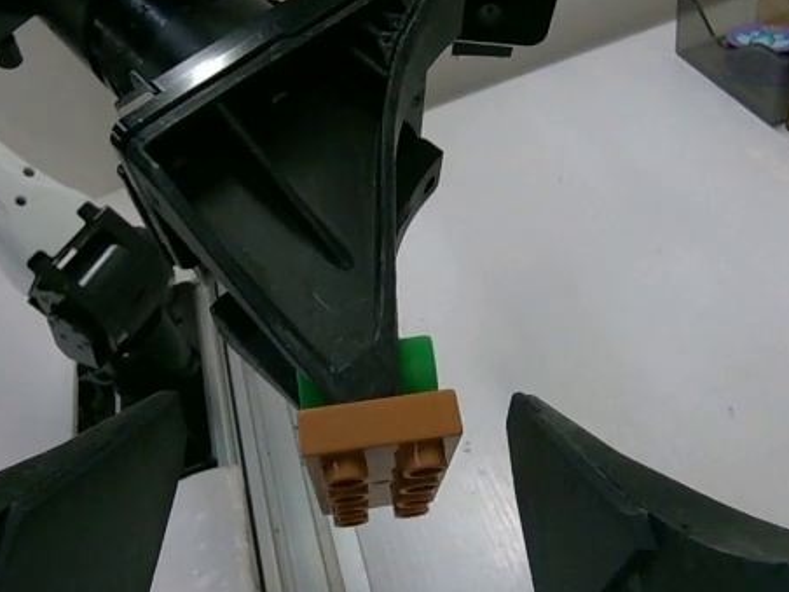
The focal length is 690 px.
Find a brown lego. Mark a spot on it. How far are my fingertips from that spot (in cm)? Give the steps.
Where the fingertips would meet: at (342, 409), depth ≈ 14.9 cm
Brown lego: at (379, 453), depth ≈ 13.3 cm
Forward = object depth − fingertip depth = 13.3 − 14.9 = -1.6 cm
Right of the fingertips ≈ 0.8 cm
Down from the fingertips ≈ 0.6 cm
Distance = √(forward² + right² + down²) = √((-1.6)² + 0.8² + 0.6²) = 1.9 cm
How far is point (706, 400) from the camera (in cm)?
41.8
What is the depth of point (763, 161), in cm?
53.8
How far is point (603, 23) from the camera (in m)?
0.744
